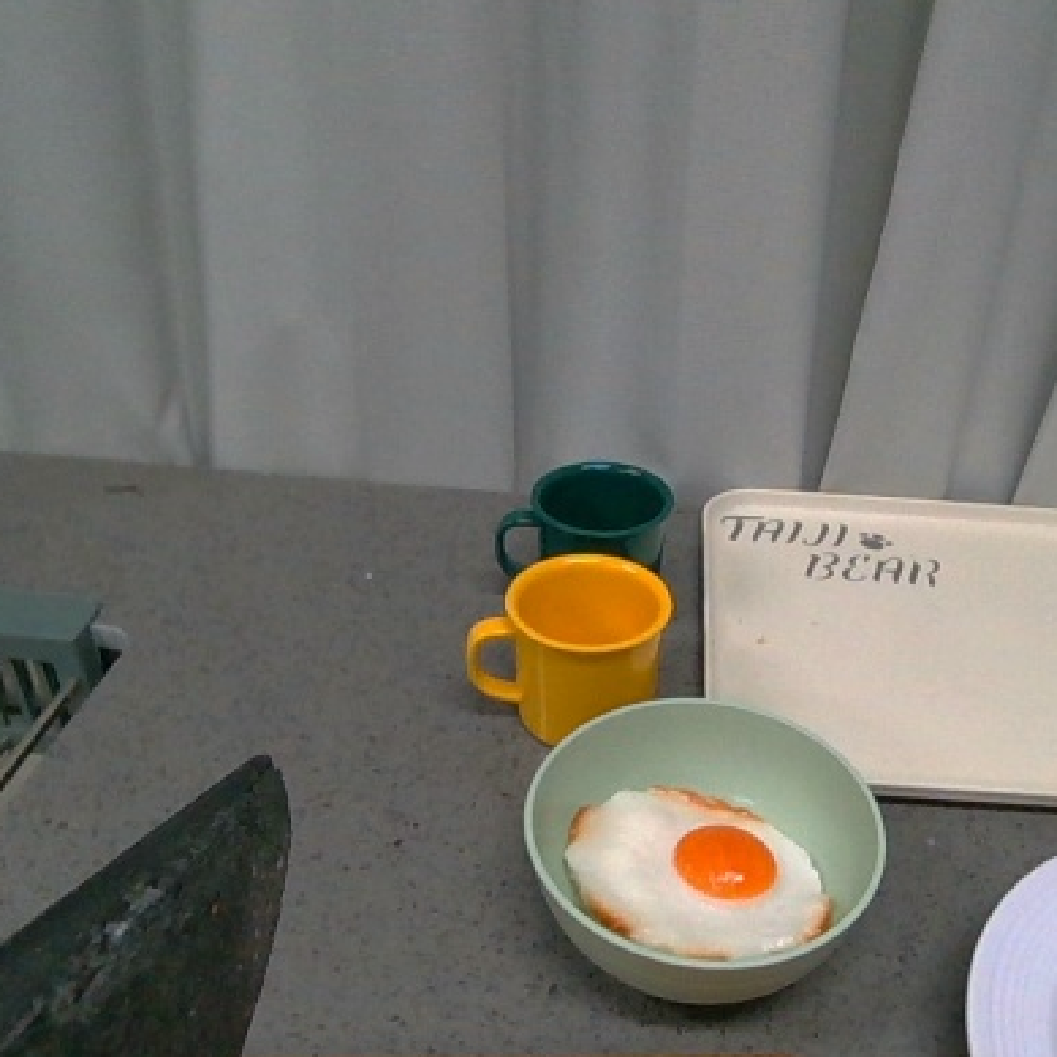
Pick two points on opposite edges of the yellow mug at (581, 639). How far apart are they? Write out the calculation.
True span ~ 9.2 cm
Edge pixels: (520, 713), (642, 567)
Span in the image = sqrt((642 - 520)**2 + (713 - 567)**2) = 190 px
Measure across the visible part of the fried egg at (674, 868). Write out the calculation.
True span ~ 10.5 cm
Edge pixels: (569, 841), (829, 910)
Span in the image = sqrt((829 - 569)**2 + (910 - 841)**2) = 269 px
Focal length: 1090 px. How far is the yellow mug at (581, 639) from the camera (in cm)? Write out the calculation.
Distance from the camera = focal length * true span / span in the image = 1090 * 9.2 / 190 = 52.8 cm
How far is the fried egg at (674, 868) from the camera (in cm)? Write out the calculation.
Distance from the camera = focal length * true span / span in the image = 1090 * 10.5 / 269 = 42.5 cm
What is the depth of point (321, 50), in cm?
59.3
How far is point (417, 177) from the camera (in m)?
0.624
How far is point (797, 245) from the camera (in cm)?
62.5
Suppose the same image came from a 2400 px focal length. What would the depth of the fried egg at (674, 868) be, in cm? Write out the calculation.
Distance from the camera = focal length * true span / span in the image = 2400 * 10.5 / 269 = 93.7 cm
